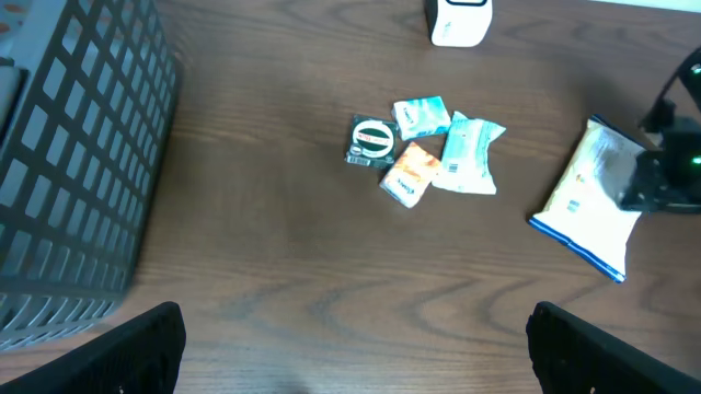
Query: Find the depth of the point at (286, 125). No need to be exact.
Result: 20in
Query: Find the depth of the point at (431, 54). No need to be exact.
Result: 23in
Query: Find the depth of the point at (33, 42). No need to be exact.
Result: 8in
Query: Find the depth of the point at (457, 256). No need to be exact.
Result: 18in
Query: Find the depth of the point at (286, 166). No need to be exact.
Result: 19in
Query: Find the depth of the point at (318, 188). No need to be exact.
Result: 19in
